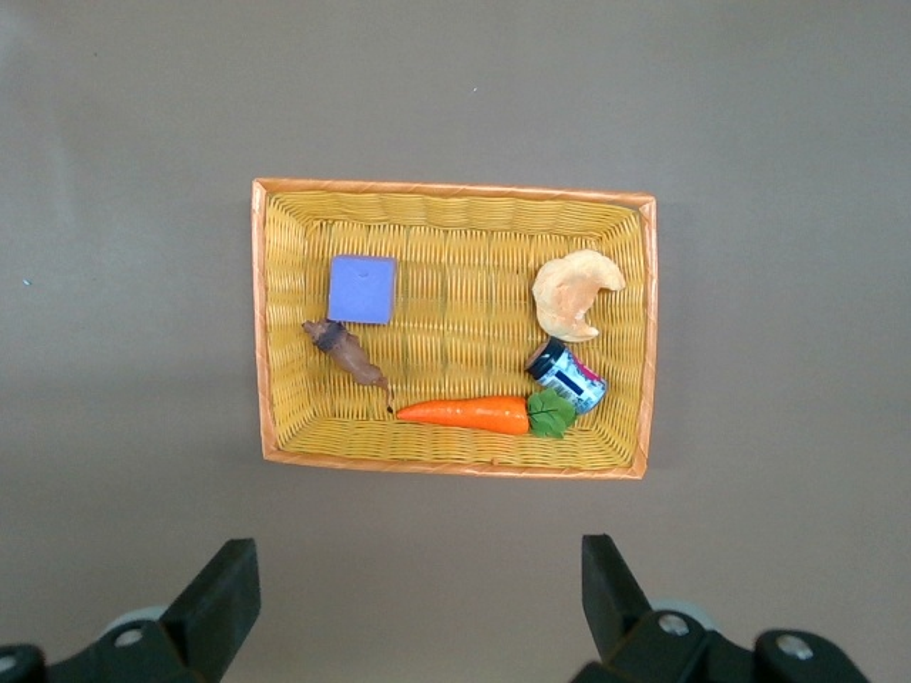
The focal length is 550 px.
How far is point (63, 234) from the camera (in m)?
0.60
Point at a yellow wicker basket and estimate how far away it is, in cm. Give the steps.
Pixel: (470, 248)
Edges: (256, 321), (655, 337)
Apparent span = √((655 − 256)² + (337 − 321)²) = 399 px
Actual span ≈ 39.3 cm
Depth = focal length × actual span / apparent span = 550 × 39.3 / 399 = 54.2 cm
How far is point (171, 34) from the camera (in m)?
0.58
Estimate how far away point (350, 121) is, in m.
0.58
